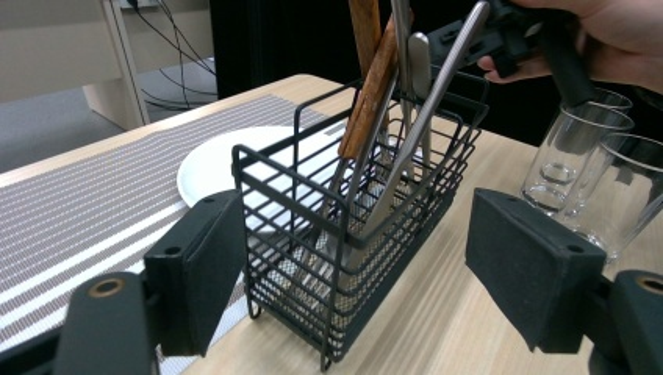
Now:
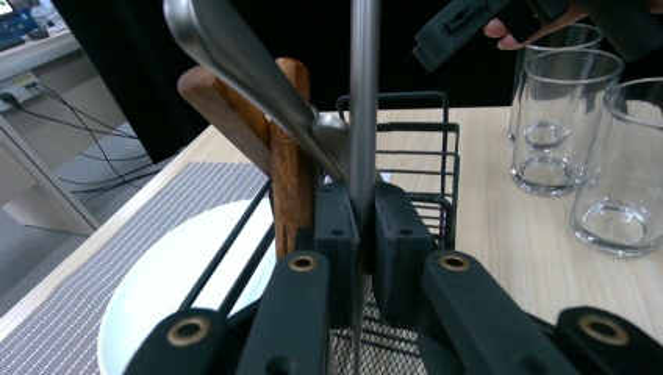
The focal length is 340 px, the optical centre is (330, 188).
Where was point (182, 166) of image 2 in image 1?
[263, 94]
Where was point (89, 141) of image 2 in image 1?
[176, 61]
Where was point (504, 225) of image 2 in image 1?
hidden
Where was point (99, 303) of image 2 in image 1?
[178, 154]
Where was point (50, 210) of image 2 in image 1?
[120, 105]
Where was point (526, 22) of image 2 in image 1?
moved
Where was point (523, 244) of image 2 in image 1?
hidden
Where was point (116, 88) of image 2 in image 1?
[218, 25]
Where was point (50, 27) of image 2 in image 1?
out of view
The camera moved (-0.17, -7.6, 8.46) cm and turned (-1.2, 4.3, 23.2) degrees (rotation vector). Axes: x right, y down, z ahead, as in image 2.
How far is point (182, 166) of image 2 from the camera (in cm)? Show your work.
Same point in image 1: (263, 94)
Lens distortion: small
Without the rotation = (263, 94) rotated by (1.2, -4.3, -23.2) degrees = (202, 125)
Disparity in y = 125 - 166 = -41 px
Pixels from centre = 125 - 188 = -63 px
Depth = (focal length * move down - pixels from centre * move ahead) / disparity = (340 * (-7.6) - (-63) * 8.46) / (-41) = (-2584 - (-532.98)) / (-41) = -2051.02 / (-41) = 50.0 cm
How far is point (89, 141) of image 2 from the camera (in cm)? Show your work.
Same point in image 1: (176, 61)
Lens distortion: small
Without the rotation = (176, 61) rotated by (1.2, -4.3, -23.2) degrees = (102, 127)
Disparity in y = 127 - 141 = -14 px
Pixels from centre = 127 - 188 = -61 px
Depth = (focal length * move down - pixels from centre * move ahead) / disparity = (340 * (-7.6) - (-61) * 8.46) / (-14) = (-2584 - (-516.06)) / (-14) = -2067.94 / (-14) = 147.7 cm
